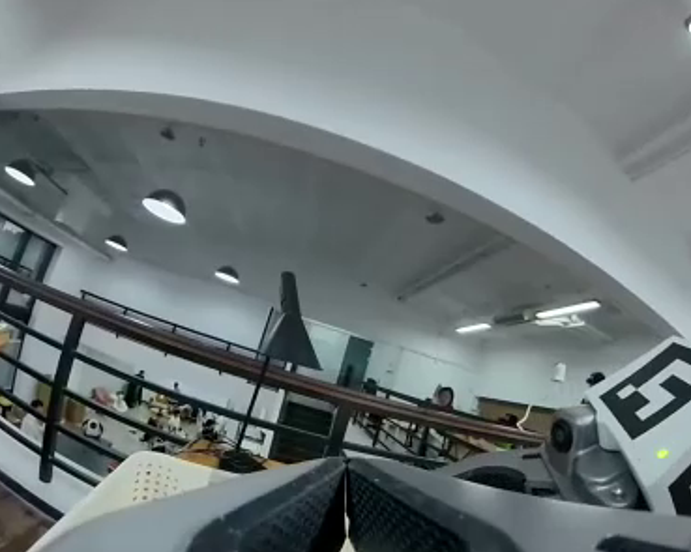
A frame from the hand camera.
**Question:** how far is it point <444, 356> to point <150, 236>
(Unit: cm) No need to be exact.
**Answer:** 708 cm.

**Question:** how far is it point <150, 276> to point <388, 152>
(Unit: cm) No need to be exact.
**Answer:** 633 cm.

**Question:** how far is it point <384, 70> to point <422, 337>
(Unit: cm) No need to be exact.
**Answer:** 551 cm.

**Question:** What's the camera's distance to point <279, 395>? (Unit: cm) No need to be exact.
**Answer:** 481 cm.

**Question:** Point <150, 276> is further than point <384, 70> by how much? (Unit: cm) No need to be exact.
**Answer:** 408 cm.

